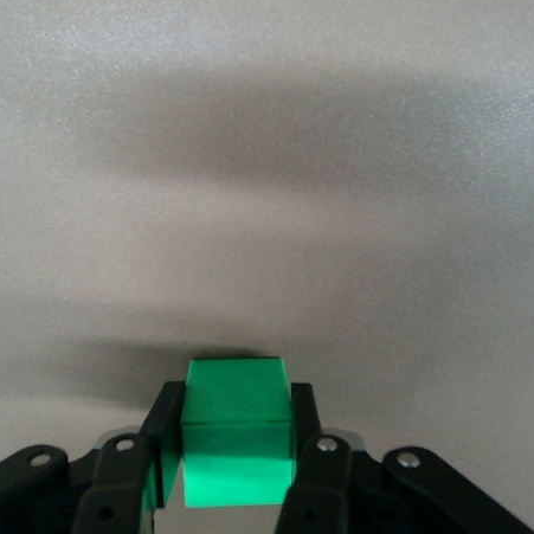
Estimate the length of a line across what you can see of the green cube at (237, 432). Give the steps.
Real span ≈ 4.6 cm
Edge pixels: (234, 359), (240, 504)
Span in pixels = √((240 - 234)² + (504 - 359)²) = 145 px
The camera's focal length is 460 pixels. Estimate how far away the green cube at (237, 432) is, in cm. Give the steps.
Distance = focal length · real span / span in pixels = 460 · 4.6 / 145 = 14.6 cm
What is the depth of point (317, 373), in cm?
16.9
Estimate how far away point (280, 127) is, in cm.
13.9
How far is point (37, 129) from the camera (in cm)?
13.4
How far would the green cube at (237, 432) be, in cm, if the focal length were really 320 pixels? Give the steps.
Distance = focal length · real span / span in pixels = 320 · 4.6 / 145 = 10.2 cm
